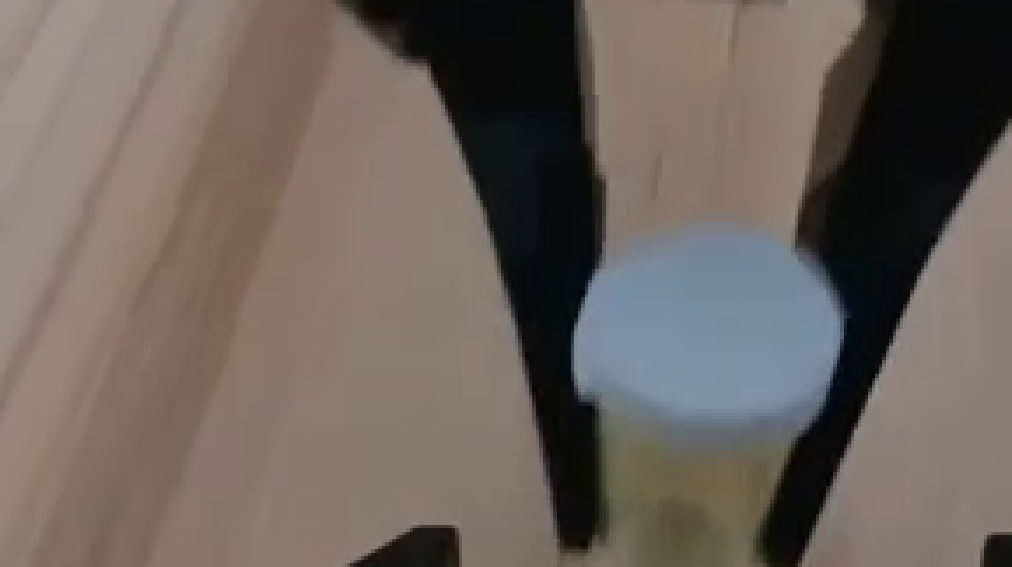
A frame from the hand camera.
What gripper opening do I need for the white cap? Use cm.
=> ~2.7 cm
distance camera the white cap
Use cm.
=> ~11.6 cm
